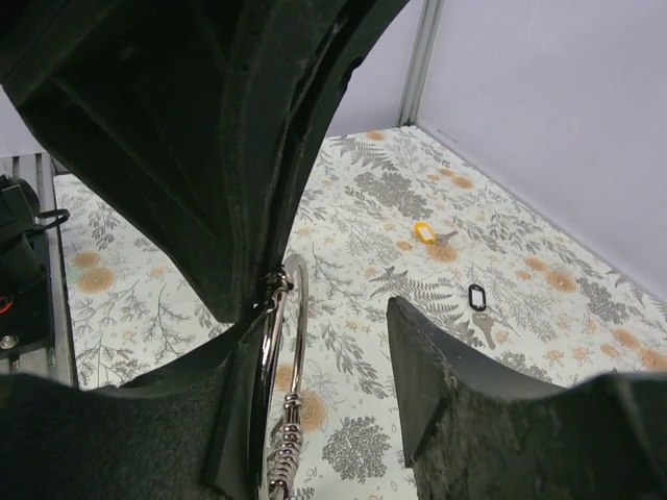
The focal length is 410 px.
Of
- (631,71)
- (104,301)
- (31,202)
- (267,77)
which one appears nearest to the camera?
(267,77)

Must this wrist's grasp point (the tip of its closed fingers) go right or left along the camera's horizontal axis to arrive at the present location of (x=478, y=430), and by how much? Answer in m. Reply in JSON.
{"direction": "right", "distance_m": 0.021}

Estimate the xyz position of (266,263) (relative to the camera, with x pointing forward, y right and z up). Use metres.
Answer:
(0.117, -0.020, -0.002)

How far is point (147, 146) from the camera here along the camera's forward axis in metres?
0.09

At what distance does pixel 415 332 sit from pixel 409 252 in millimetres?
484

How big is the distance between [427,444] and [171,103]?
95 millimetres

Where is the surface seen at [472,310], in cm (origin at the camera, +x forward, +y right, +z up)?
(51.3, 17.0, -7.1)

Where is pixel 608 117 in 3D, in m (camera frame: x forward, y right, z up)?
(0.598, 0.402, 0.204)

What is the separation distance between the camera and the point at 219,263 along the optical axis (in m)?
0.11

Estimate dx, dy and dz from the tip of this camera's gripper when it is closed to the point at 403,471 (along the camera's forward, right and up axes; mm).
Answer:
(207, 59, -172)

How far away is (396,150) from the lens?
2.680 feet

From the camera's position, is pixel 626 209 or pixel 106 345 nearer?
pixel 106 345

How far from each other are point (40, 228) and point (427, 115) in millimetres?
770

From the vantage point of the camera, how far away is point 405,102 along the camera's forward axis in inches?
37.20

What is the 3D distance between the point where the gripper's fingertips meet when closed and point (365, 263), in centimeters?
40.8

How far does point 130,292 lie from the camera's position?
1.532 feet

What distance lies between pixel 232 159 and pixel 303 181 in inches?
1.26

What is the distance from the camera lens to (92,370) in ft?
1.28

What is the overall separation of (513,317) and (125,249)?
50.0cm

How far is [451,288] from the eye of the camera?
539mm

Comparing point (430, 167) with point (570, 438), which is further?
point (430, 167)

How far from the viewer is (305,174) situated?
0.11 metres

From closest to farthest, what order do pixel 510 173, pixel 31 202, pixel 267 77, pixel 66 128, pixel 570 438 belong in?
pixel 570 438
pixel 267 77
pixel 66 128
pixel 31 202
pixel 510 173

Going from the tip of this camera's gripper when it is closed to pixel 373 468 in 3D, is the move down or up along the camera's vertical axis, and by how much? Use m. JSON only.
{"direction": "down", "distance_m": 0.169}

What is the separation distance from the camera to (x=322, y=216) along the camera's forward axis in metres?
0.62

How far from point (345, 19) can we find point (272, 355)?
98 mm

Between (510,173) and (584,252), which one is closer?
(584,252)
